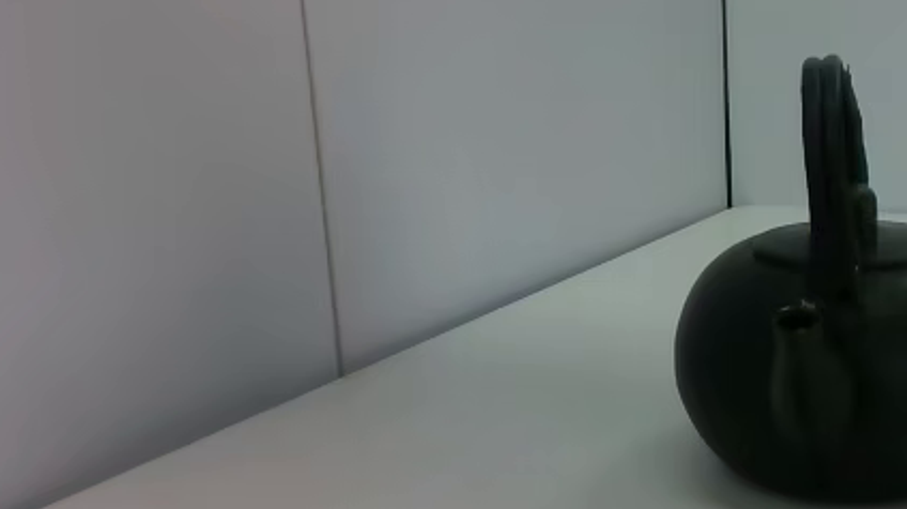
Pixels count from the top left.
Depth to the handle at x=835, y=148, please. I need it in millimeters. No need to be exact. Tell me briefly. The range from the camera to the handle at x=835, y=148 is 443 millimeters.
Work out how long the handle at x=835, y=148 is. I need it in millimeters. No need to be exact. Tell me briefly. The real-world length of the handle at x=835, y=148 comes to approximately 85 millimeters.
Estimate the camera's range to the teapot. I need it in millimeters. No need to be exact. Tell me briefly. The estimated depth of the teapot from the camera is 433 millimeters.
